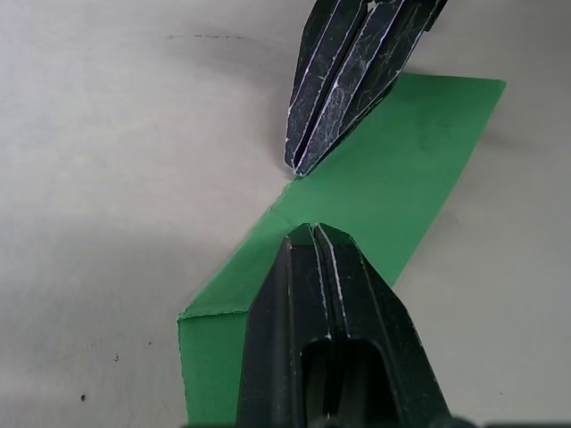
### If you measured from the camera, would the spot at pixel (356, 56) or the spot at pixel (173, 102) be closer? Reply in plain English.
Of the spot at pixel (356, 56) and the spot at pixel (173, 102), the shallower in depth is the spot at pixel (356, 56).

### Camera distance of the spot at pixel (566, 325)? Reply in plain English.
Seen from the camera, the spot at pixel (566, 325) lies at a depth of 0.107 m.

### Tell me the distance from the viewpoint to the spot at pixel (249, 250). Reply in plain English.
The distance from the camera to the spot at pixel (249, 250) comes out to 0.105 m.

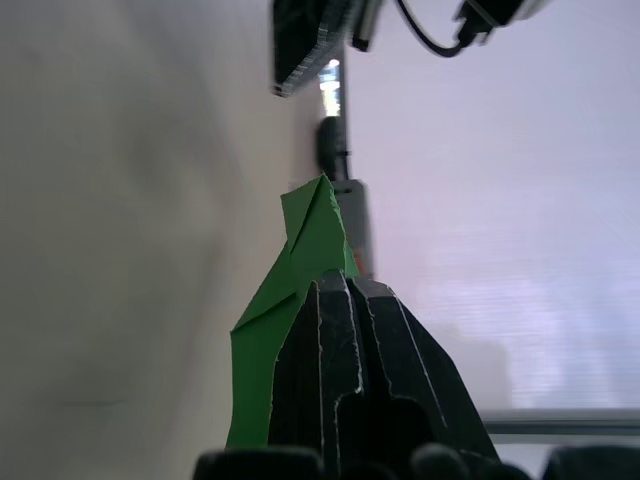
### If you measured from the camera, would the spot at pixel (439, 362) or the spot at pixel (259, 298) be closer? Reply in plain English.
Of the spot at pixel (439, 362) and the spot at pixel (259, 298), the shallower in depth is the spot at pixel (439, 362).

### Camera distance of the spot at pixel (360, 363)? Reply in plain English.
Seen from the camera, the spot at pixel (360, 363) lies at a depth of 0.062 m.

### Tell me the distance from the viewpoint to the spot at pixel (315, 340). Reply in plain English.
The distance from the camera to the spot at pixel (315, 340) comes out to 0.066 m.

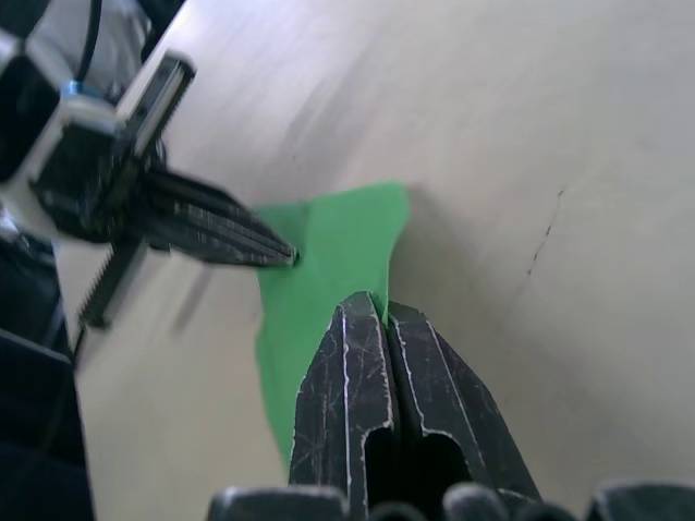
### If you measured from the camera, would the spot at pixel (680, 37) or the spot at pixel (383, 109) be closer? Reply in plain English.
Of the spot at pixel (680, 37) and the spot at pixel (383, 109), the shallower in depth is the spot at pixel (680, 37).

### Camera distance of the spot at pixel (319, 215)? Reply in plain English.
Seen from the camera, the spot at pixel (319, 215) lies at a depth of 0.179 m.

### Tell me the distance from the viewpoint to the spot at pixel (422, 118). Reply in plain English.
The distance from the camera to the spot at pixel (422, 118) comes out to 0.166 m.

